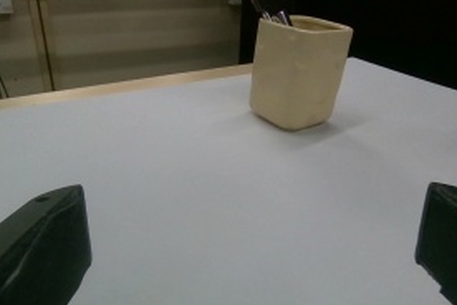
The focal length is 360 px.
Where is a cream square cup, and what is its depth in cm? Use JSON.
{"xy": [300, 55], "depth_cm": 35.6}
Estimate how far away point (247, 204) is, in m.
0.288
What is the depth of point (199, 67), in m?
1.860
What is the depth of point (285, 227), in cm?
26.8
